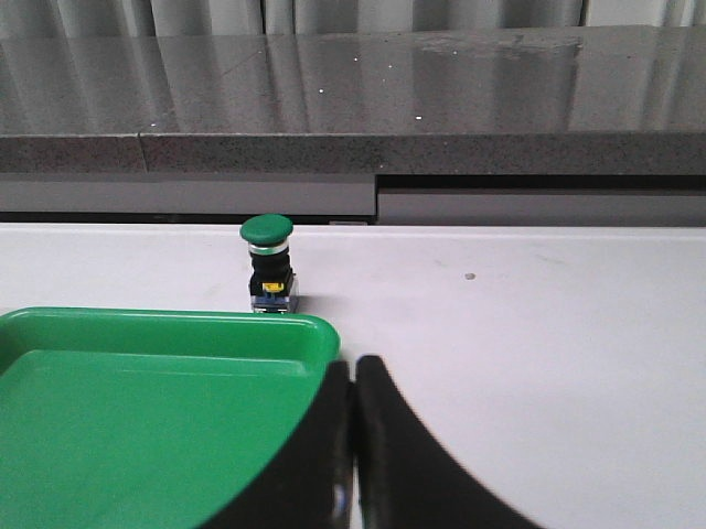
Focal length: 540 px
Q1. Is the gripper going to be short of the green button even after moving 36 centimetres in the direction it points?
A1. No.

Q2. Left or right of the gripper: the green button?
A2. left

